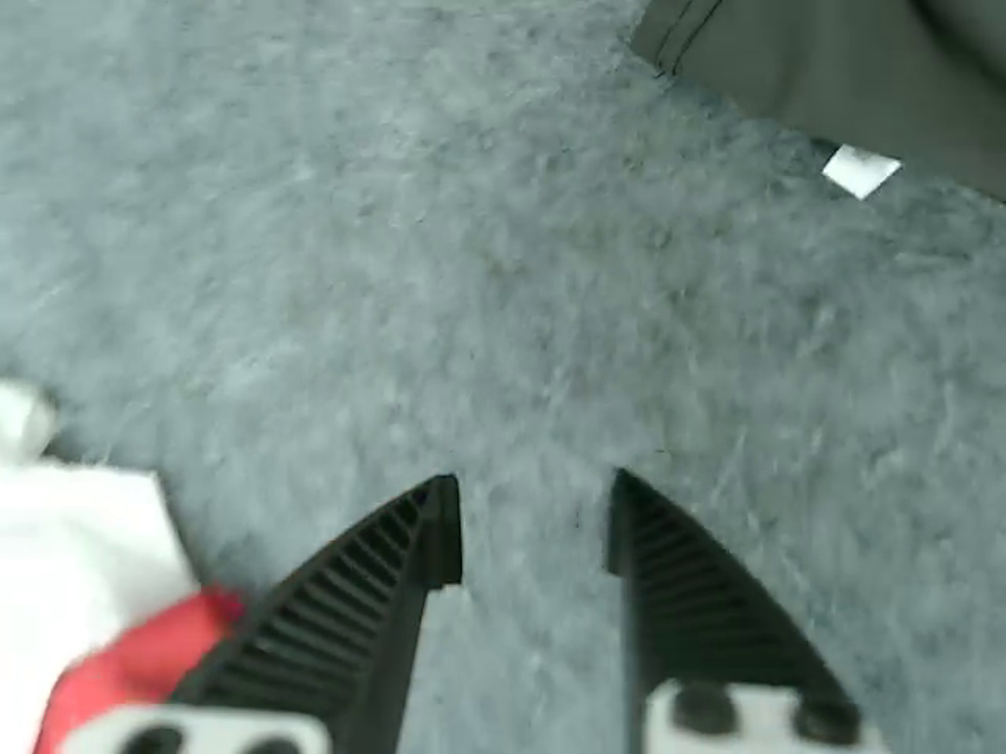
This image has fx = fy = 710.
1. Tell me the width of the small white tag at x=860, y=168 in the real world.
0.017 meters
